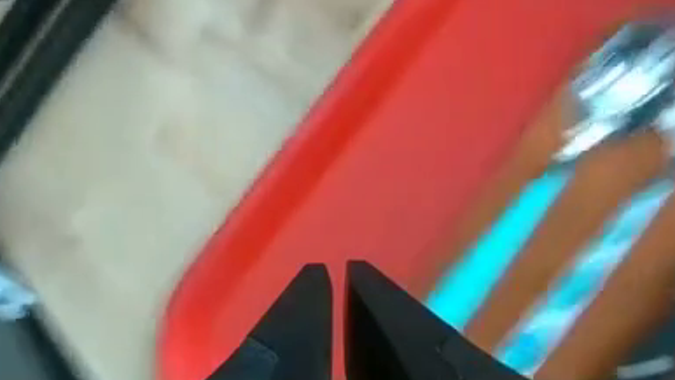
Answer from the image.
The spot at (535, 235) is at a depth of 26.4 centimetres.
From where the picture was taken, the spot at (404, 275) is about 28.7 centimetres away.
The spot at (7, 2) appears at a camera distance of 43.5 centimetres.
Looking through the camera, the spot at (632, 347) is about 24.0 centimetres away.
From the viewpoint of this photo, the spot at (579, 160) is 26.5 centimetres away.
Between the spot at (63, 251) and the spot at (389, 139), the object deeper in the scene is the spot at (63, 251).
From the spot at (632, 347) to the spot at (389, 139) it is 14.4 centimetres.
